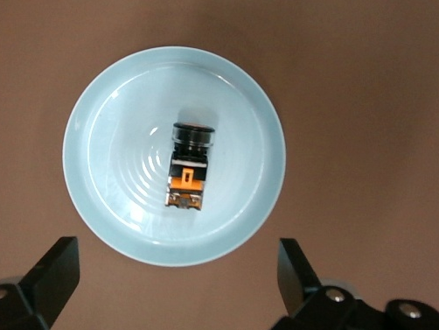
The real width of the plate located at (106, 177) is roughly 7in.
